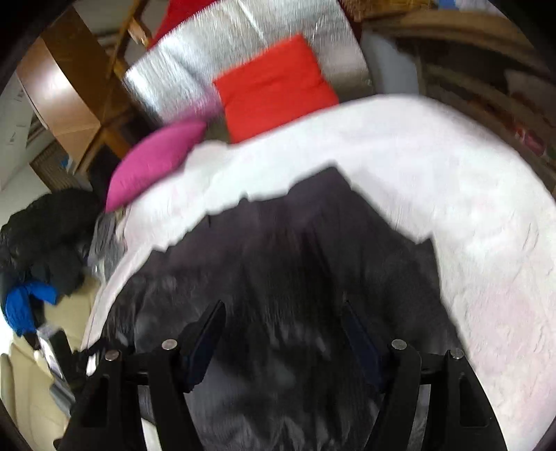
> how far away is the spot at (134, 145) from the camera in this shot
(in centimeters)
73 cm from the camera.
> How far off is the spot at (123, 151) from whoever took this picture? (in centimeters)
It's about 69 cm away.
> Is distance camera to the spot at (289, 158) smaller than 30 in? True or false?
True.
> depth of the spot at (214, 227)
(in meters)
Its depth is about 0.32 m.
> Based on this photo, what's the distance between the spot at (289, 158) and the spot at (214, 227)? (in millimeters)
Best guess: 198 mm.
